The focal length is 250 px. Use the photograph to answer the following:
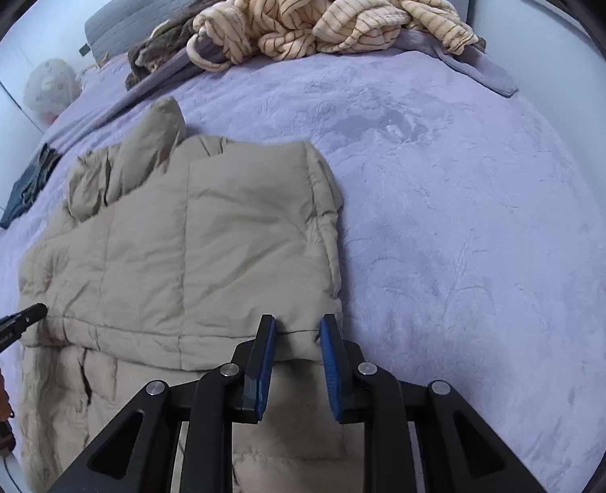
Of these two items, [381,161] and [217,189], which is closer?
[217,189]

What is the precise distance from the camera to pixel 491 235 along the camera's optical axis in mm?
173

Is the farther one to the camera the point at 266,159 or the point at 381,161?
the point at 381,161

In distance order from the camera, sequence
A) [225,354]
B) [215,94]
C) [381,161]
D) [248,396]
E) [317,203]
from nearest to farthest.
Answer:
[248,396]
[225,354]
[317,203]
[381,161]
[215,94]

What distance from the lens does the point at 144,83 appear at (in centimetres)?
36.8

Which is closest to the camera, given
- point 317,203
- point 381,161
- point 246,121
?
point 317,203

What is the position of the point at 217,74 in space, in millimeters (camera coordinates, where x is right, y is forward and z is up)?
(-170, 392, 354)

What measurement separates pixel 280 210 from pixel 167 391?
0.431ft

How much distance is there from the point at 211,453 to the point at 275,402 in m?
0.095

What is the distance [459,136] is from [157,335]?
1.156 ft

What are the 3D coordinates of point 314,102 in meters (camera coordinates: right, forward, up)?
(0.016, 0.277, 0.185)

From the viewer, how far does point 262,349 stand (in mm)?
91

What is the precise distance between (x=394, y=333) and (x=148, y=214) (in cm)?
21.6

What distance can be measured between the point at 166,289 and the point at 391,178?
8.20 inches

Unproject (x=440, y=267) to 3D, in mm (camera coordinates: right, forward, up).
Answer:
(108, 170, -15)

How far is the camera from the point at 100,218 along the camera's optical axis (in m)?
0.202

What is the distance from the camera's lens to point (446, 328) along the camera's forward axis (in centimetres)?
15.1

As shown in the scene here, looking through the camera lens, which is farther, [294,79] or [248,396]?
[294,79]

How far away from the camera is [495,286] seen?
155 mm

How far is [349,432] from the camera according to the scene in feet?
0.383

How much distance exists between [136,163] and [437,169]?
31.7cm

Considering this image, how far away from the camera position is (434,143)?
0.740 feet

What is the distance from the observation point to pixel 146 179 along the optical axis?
8.91 inches
